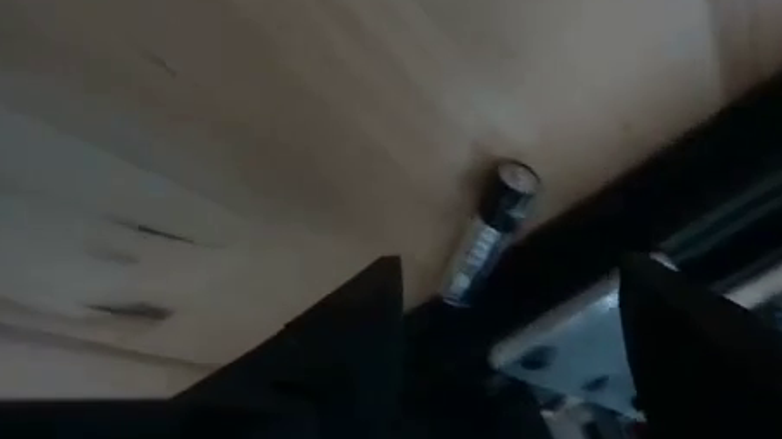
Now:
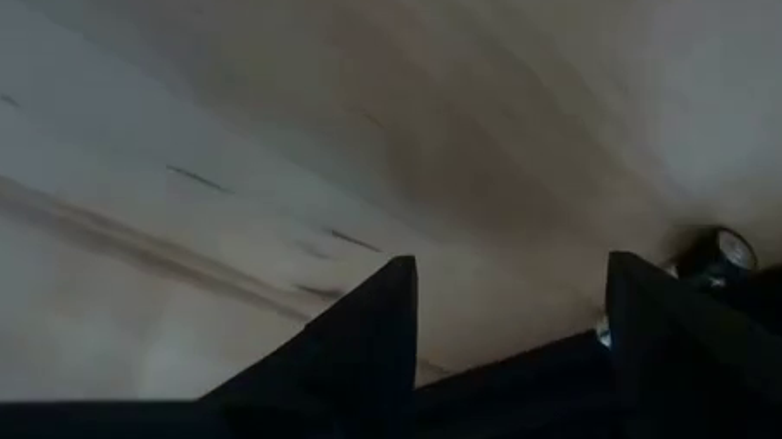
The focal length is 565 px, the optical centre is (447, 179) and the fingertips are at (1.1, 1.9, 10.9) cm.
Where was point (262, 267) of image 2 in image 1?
[41, 286]
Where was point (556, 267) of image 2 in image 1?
[379, 229]
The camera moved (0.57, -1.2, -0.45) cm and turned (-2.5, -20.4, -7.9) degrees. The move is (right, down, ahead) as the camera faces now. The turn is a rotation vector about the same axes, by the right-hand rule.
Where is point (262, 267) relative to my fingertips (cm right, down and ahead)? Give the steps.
Same point in image 1: (41, 286)
Lens distortion: small
With the camera's turn undone = (41, 286) rotated by (2.5, 20.4, 7.9) degrees = (286, 211)
Disparity in y = 211 - 267 = -56 px
Pixels from centre = 211 - 179 = 32 px
Depth = (focal length · move down - pixels from centre · move ahead) / disparity = (565 · (-1.2) - 32 · (-0.45)) / (-56) = (-678 - (-14.4)) / (-56) = -663.6 / (-56) = 11.8 cm
Right of the camera = (x - centre x) · depth / focal length = (262 - 447) · 11.8 / 565 = -3.9 cm
Down from the camera = (y - centre y) · depth / focal length = (267 - 179) · 11.8 / 565 = 1.8 cm
Offset = (right, down, depth) - fingertips = (-3.9, 1.8, 11.8) - (1.1, 1.9, 10.9) = (-5.0, -0.1, 0.9) cm
Between the fingers? maybe
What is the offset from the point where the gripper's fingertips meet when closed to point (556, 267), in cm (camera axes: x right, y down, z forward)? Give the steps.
Same point in image 1: (379, 229)
Lens distortion: small
With the camera's turn undone = (379, 229) rotated by (2.5, 20.4, 7.9) degrees = (578, 209)
Disparity in y = 209 - 267 = -58 px
Pixels from centre = 209 - 179 = 30 px
Depth = (focal length · move down - pixels from centre · move ahead) / disparity = (565 · (-1.2) - 30 · (-0.45)) / (-58) = (-678 - (-13.5)) / (-58) = -664.5 / (-58) = 11.5 cm
Right of the camera = (x - centre x) · depth / focal length = (556 - 447) · 11.5 / 565 = 2.2 cm
Down from the camera = (y - centre y) · depth / focal length = (267 - 179) · 11.5 / 565 = 1.8 cm
Offset = (right, down, depth) - fingertips = (2.2, 1.8, 11.5) - (1.1, 1.9, 10.9) = (1.1, -0.1, 0.6) cm
Between the fingers? yes
